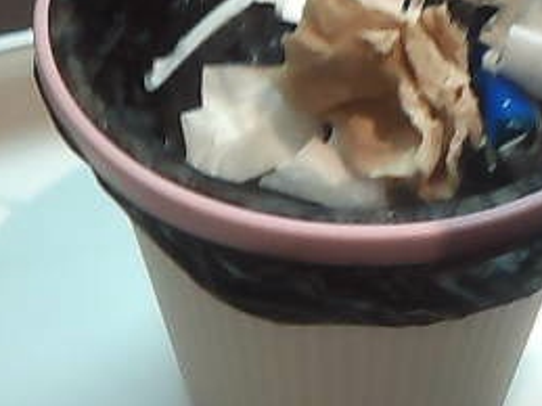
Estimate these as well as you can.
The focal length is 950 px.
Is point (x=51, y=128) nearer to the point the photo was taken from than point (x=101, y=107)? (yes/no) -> no
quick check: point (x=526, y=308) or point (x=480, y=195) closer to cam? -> Point (x=480, y=195) is in front.
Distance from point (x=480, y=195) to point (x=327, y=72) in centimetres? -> I'd say 7.8 centimetres.
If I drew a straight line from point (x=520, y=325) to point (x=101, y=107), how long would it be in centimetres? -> 19.9 centimetres or so.
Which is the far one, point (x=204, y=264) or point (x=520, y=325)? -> Farther: point (x=520, y=325)
